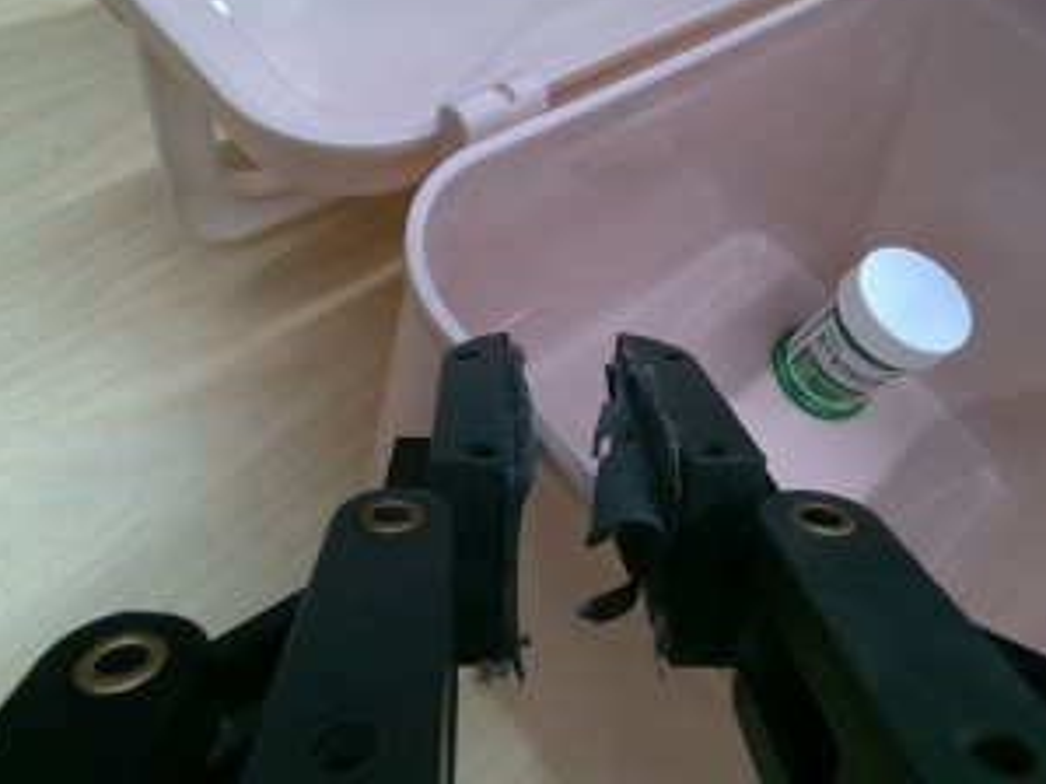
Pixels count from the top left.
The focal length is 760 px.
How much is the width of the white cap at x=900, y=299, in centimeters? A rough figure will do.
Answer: 4
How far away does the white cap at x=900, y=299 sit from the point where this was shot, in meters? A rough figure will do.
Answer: 0.24
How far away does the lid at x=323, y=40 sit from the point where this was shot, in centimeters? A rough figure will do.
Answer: 18
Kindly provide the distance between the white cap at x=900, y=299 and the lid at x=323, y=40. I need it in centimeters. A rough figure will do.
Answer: 19
